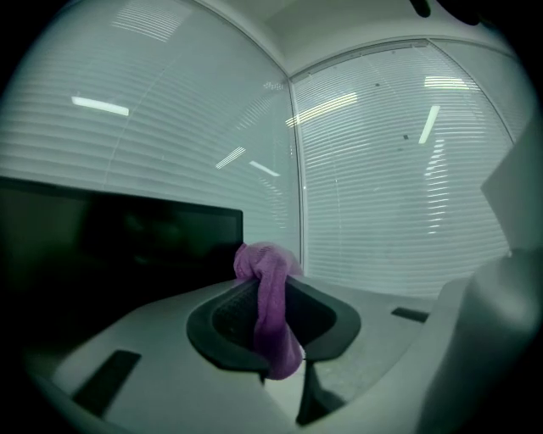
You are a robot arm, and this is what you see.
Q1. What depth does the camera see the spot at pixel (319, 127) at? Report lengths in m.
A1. 0.588 meters

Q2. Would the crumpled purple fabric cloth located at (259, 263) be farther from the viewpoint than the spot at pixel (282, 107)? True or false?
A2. false

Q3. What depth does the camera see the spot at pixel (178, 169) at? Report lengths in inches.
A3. 8.6 inches

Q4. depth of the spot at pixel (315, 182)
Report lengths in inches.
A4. 23.6 inches

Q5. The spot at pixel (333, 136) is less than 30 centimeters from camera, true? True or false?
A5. false

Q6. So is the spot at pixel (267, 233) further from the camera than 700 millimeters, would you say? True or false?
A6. false

